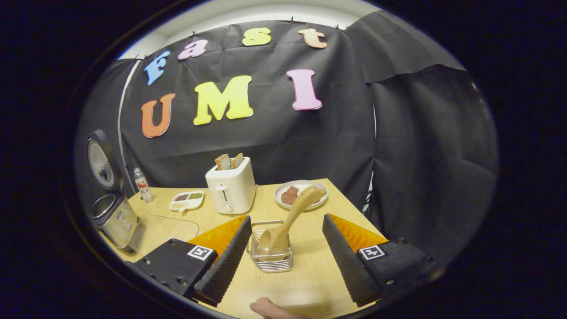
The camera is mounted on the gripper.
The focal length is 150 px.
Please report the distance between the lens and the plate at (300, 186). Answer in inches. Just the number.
24.2
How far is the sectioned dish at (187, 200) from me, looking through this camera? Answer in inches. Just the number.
19.1
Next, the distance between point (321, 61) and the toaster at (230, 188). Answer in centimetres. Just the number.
92.1
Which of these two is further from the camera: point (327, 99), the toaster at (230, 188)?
point (327, 99)
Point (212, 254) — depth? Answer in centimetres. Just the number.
6.2
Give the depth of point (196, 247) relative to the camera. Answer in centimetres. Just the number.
6.4
